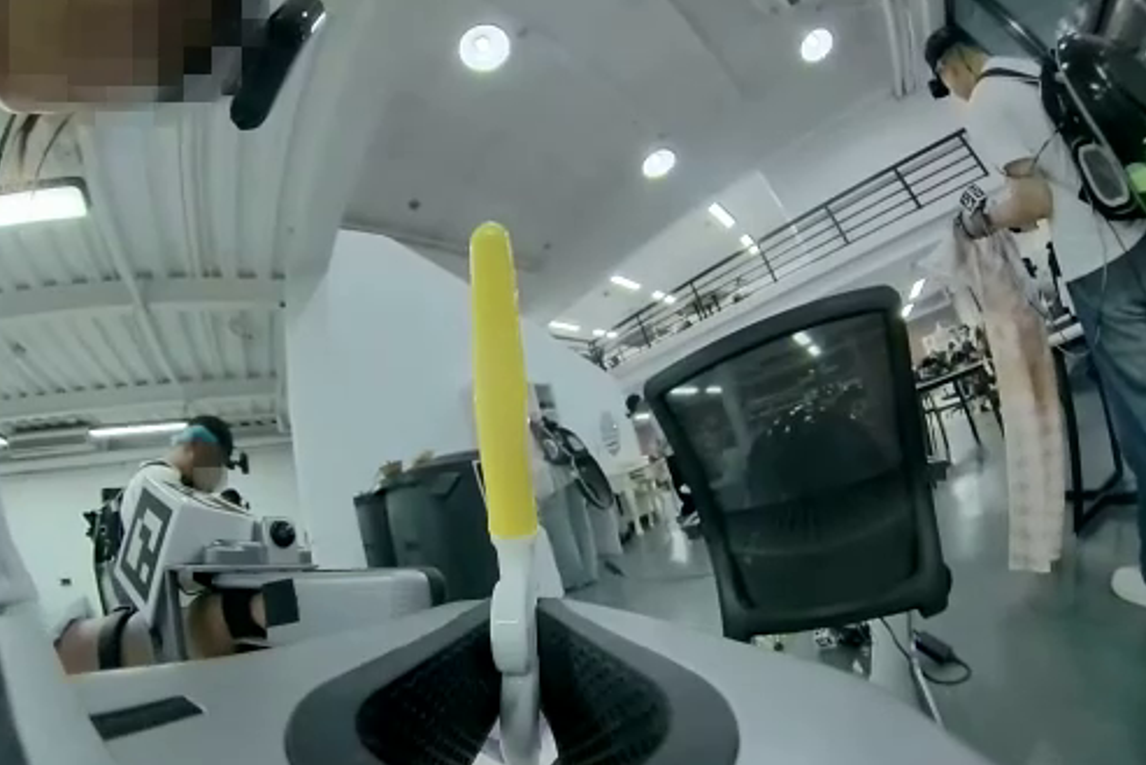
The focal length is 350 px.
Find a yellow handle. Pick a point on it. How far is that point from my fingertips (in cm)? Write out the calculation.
Where the fingertips would meet: pixel (509, 587), depth: about 10.7 cm
Yellow handle: pixel (493, 273), depth: about 7.7 cm
Ahead = object depth - fingertip depth = 7.7 - 10.7 = -3.0 cm
Right of the fingertips: about -0.2 cm
Down from the fingertips: about -8.8 cm
Straight-line distance = sqrt(ahead^2 + right^2 + down^2) = sqrt((-3.0)^2 + (-0.2)^2 + (-8.8)^2) = 9.3 cm
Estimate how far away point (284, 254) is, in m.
1.865
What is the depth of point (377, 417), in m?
2.313
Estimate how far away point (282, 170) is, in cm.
132.3
